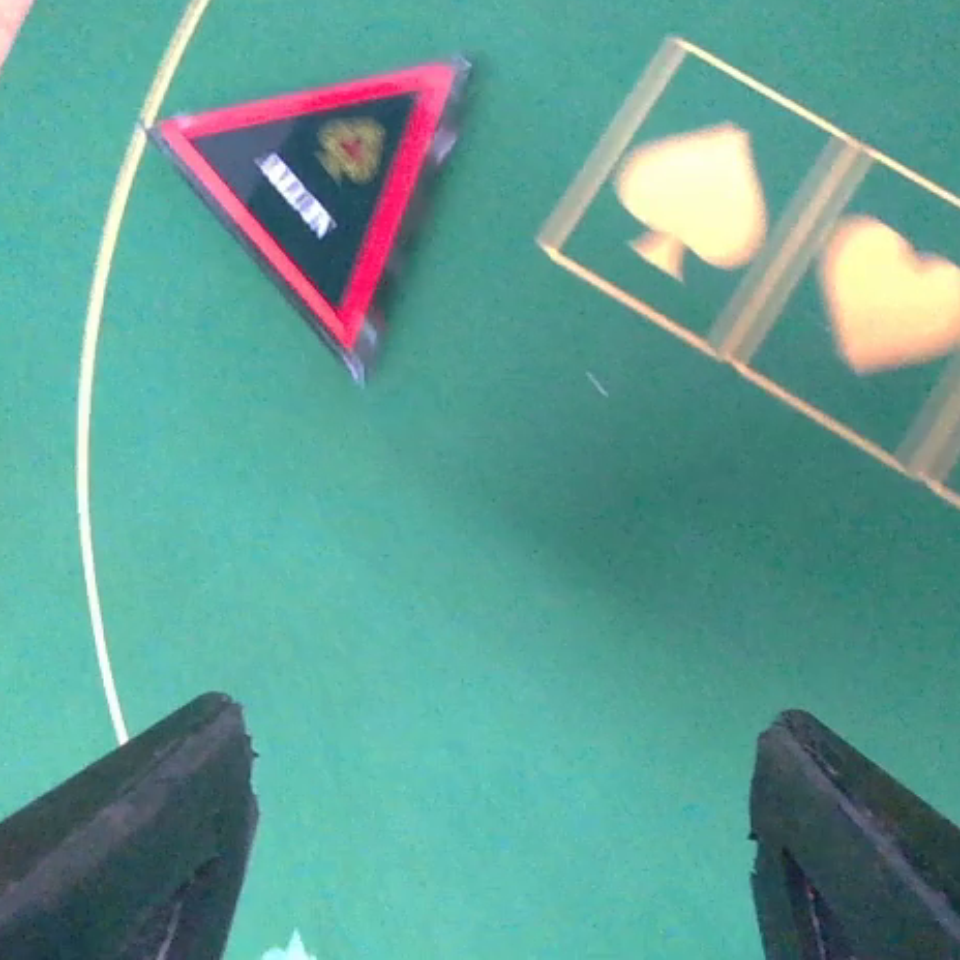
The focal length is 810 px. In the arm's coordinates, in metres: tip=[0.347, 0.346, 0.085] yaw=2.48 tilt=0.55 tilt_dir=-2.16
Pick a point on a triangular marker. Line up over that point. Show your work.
Triangular marker: pixel (315, 174)
Going straight down, the gripper lands at: (525, 665)
Gap right in the picture: about -0.043 m
Gap up in the picture: about 0.097 m
Picture right, in the arm's axes = (cos(yaw), sin(yaw)) = (cos(2.48), sin(2.48)) = (-0.789, 0.614)
Picture up, in the arm's axes = (-sin(yaw), cos(yaw)) = (-0.614, -0.789)
Move = gap right * picture right + gap up * picture up = -0.043 * (-0.789, 0.614) + 0.097 * (-0.614, -0.789) = (-0.026, -0.103) m
Goal = tip + move = (0.347, 0.346) + (-0.026, -0.103) = (0.321, 0.243) m
Length of the move = sqrt((-0.026)^2 + (-0.103)^2) = 0.106 m
Lined up to begin with (within 0.02 m)? 0.106 >= 0.02, so no
